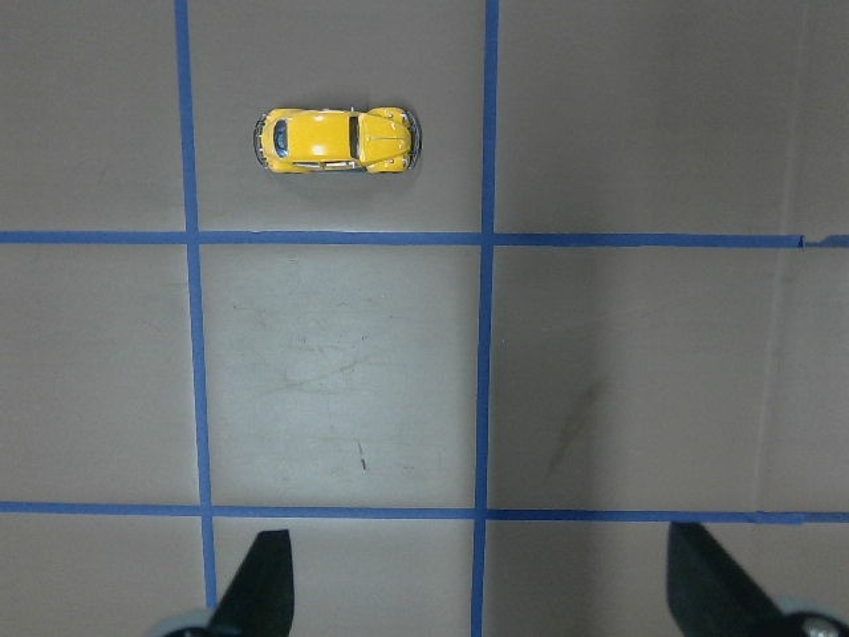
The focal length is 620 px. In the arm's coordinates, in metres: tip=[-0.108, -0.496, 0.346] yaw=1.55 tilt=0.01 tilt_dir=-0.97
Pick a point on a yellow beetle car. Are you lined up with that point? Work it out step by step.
Yellow beetle car: at (296, 140)
Going straight down, the gripper lands at: (449, 339)
Gap right in the picture ≈ -0.110 m
Gap up in the picture ≈ 0.157 m
Picture right, in the arm's axes = (cos(yaw), sin(yaw)) = (cos(1.55), sin(1.55)) = (0.021, 1.000)
Picture up, in the arm's axes = (-sin(yaw), cos(yaw)) = (-1.000, 0.021)
Move = gap right × picture right + gap up × picture up = -0.110 × (0.021, 1.000) + 0.157 × (-1.000, 0.021) = (-0.159, -0.107) m
New position = tip + move = (-0.108, -0.496) + (-0.159, -0.107) = (-0.267, -0.603) m
Distance to move = √((-0.159)² + (-0.107)²) = 0.192 m
Lined up (within 0.02 m)? 0.192 ≥ 0.02, so no
